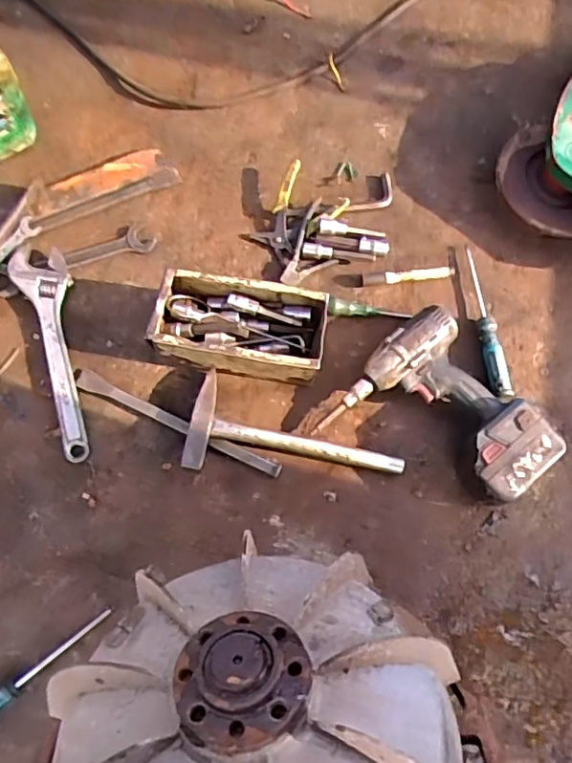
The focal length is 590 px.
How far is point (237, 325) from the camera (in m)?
0.719
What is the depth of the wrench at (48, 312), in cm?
75.6
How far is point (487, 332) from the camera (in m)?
0.795
